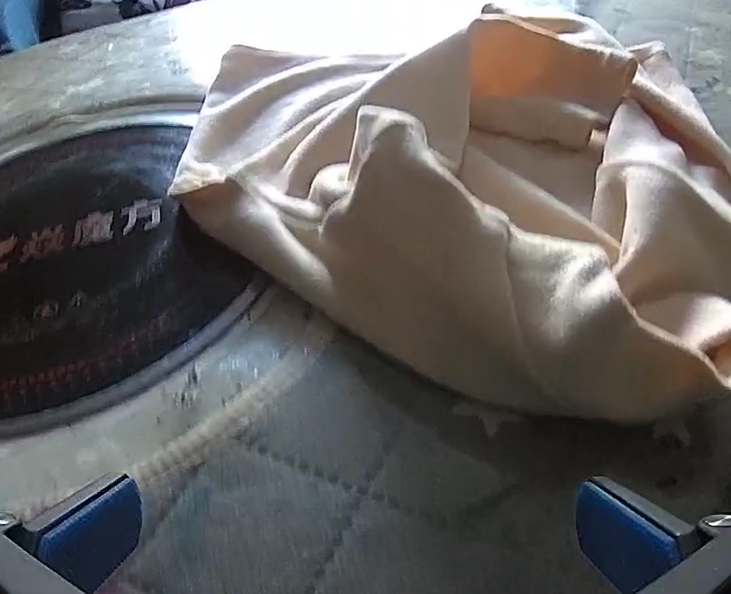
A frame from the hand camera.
**Say the depth of the round black induction plate at (26, 287). (in millimeters)**
279

**Give a pixel on the cream garment, and its distance along the optical axis in millimeters.**
(474, 230), 197 millimetres

**Is it the case that the surface at (410, 590) lies farther from the camera than the surface at (528, 37)?**
no

**distance the surface at (665, 411) and the quilted grey table cover at (355, 495)
(in millimeters)**
93

